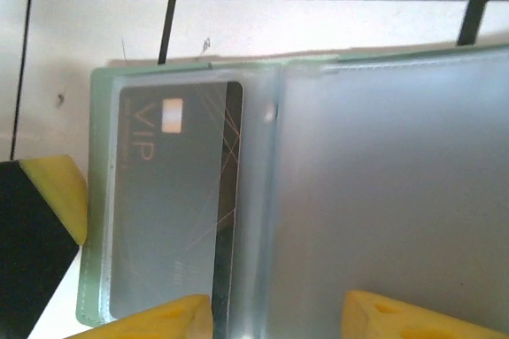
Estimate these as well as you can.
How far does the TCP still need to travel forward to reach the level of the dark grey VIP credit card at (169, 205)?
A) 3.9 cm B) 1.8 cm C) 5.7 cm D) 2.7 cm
A
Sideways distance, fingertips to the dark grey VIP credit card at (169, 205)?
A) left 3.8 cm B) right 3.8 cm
A
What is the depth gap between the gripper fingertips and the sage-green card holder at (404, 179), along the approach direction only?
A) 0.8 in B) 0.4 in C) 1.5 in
B
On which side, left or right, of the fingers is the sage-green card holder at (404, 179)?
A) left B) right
B
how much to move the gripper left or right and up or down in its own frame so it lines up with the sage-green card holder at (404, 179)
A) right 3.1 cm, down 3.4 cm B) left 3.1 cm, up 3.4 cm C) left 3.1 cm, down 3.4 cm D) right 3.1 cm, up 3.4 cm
D
